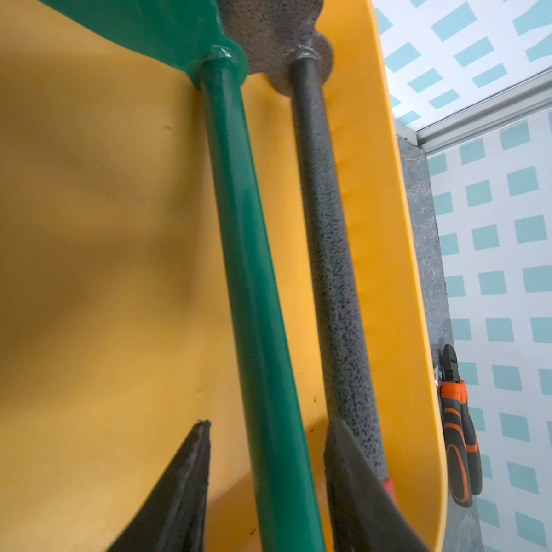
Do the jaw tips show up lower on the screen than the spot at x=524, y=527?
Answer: No.
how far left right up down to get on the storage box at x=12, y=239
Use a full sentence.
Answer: The alignment correction needed for the storage box at x=12, y=239 in the gripper's frame is 98 mm to the left and 44 mm up.
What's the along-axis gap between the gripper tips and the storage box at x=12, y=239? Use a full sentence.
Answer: Measured along the approach axis, the fingertips are short of the storage box at x=12, y=239 by 49 mm.
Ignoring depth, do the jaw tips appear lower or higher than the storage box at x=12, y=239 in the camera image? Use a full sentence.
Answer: In the camera image, the jaw tips appear lower than the storage box at x=12, y=239.
